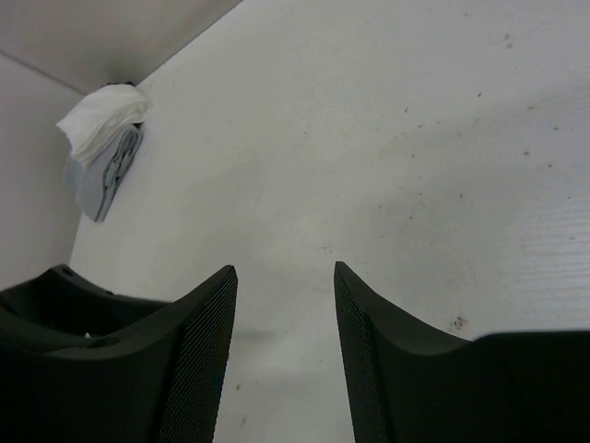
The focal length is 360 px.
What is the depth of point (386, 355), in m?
0.06
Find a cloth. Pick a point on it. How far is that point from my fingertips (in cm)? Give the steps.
Where the fingertips would meet: pixel (284, 272), depth ≈ 14.9 cm
Cloth: pixel (107, 110), depth ≈ 60.8 cm
Ahead = object depth − fingertip depth = 60.8 − 14.9 = 45.9 cm
Right of the fingertips ≈ -31.5 cm
Down from the fingertips ≈ -21.3 cm
Total distance = √(ahead² + right² + down²) = √(45.9² + (-31.5)² + (-21.3)²) = 59.6 cm
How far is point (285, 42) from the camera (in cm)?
40.8
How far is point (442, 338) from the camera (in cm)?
7.4
